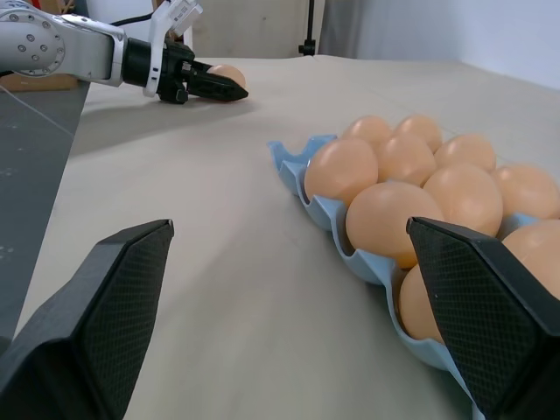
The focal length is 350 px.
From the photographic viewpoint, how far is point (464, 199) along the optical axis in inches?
7.05

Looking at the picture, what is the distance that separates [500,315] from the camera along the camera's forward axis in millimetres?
64

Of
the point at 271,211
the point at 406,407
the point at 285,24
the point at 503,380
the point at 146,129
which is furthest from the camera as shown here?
the point at 285,24

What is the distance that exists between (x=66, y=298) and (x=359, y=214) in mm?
134

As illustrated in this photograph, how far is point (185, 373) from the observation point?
0.453ft

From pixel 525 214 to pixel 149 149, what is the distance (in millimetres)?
281

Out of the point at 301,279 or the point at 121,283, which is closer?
the point at 121,283

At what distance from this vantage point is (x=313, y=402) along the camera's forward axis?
0.436ft

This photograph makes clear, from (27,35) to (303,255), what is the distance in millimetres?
307

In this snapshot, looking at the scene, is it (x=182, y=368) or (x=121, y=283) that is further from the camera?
(x=182, y=368)

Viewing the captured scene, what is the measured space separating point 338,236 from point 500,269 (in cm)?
11.3

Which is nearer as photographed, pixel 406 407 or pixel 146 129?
pixel 406 407

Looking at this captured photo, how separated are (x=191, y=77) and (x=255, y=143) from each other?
0.123 meters

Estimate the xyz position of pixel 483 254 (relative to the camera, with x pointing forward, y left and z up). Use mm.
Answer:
(70, -42, -9)

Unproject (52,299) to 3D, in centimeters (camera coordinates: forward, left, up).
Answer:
(6.0, 3.9, -1.6)

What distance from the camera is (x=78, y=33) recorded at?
0.325 meters

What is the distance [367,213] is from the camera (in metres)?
0.166

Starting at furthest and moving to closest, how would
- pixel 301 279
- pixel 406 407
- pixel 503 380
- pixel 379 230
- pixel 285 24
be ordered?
pixel 285 24
pixel 301 279
pixel 379 230
pixel 406 407
pixel 503 380

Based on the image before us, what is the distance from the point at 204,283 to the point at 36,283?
8.3cm

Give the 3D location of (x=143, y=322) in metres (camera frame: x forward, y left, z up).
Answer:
(0.077, 0.030, -0.026)

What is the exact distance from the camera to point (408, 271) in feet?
0.514

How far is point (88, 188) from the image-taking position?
0.246 metres

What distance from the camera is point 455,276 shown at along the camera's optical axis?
7.8 centimetres
